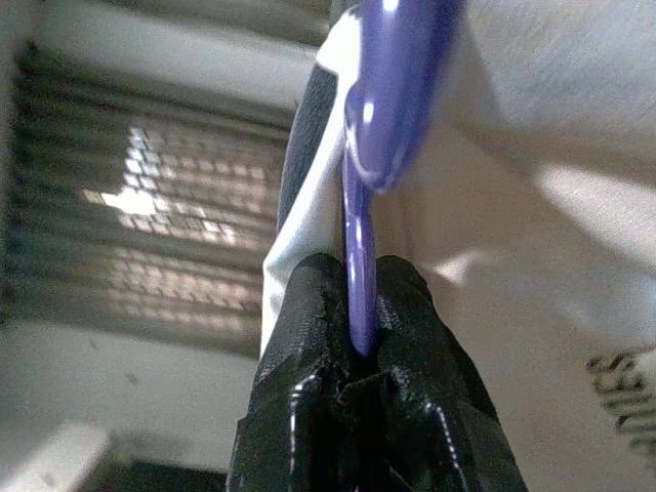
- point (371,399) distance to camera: 61 millimeters
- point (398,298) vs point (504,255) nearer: Point (398,298)
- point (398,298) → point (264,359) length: 25 millimeters
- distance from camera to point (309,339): 63 millimeters
